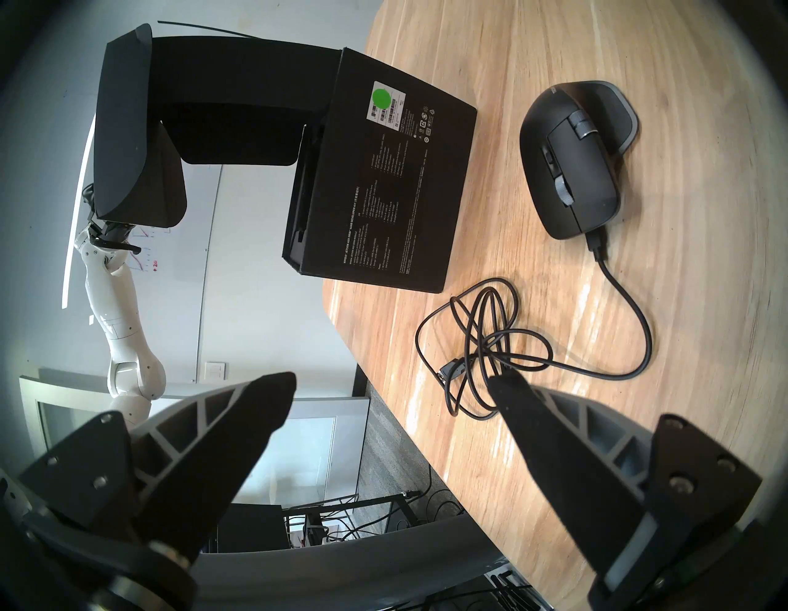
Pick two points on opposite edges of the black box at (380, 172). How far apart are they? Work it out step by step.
True size ≈ 20.7 cm
Opposite edges: (359, 281), (400, 70)
Apparent size = √((400 - 359)² + (281 - 70)²) = 215 px
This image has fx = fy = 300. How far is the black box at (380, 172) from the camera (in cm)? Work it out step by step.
Depth = focal length · true size / apparent size = 300 · 20.7 / 215 = 28.9 cm
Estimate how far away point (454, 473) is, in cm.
27.6
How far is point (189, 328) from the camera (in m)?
1.814
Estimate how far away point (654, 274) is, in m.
0.148
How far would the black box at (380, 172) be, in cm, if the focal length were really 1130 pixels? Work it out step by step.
Depth = focal length · true size / apparent size = 1130 · 20.7 / 215 = 108.8 cm
